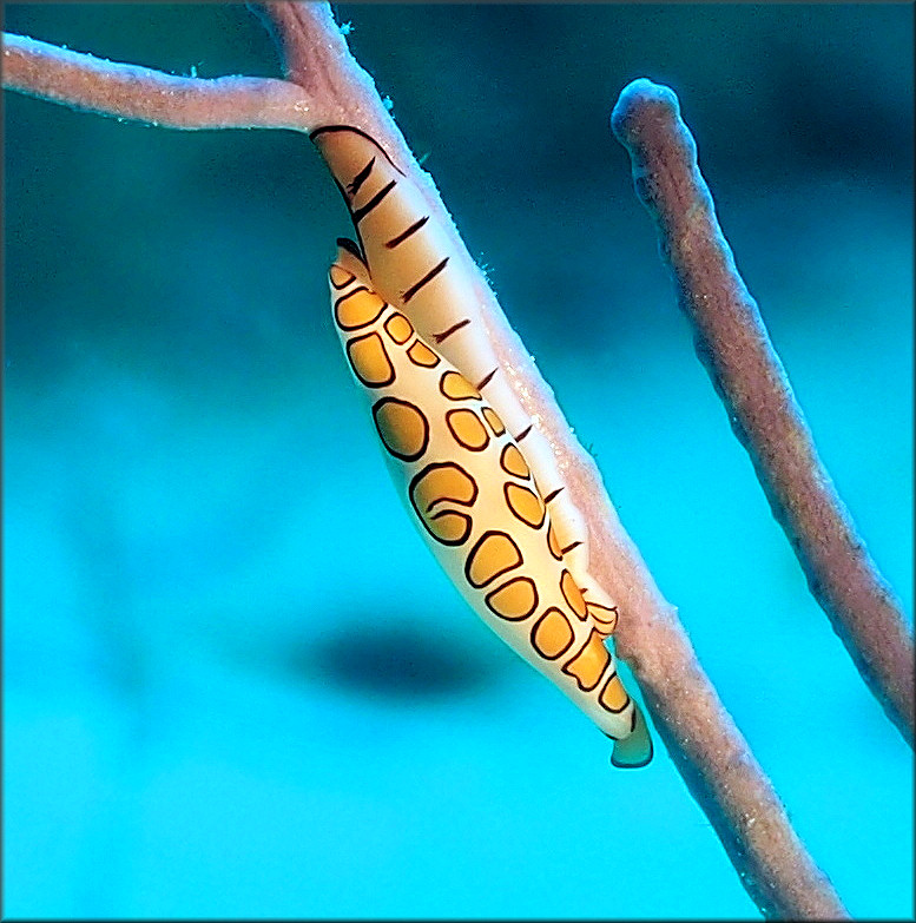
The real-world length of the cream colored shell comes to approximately 2.6 cm.
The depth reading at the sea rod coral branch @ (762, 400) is 6.8 cm.
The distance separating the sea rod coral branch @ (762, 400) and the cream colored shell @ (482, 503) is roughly 1.4 cm.
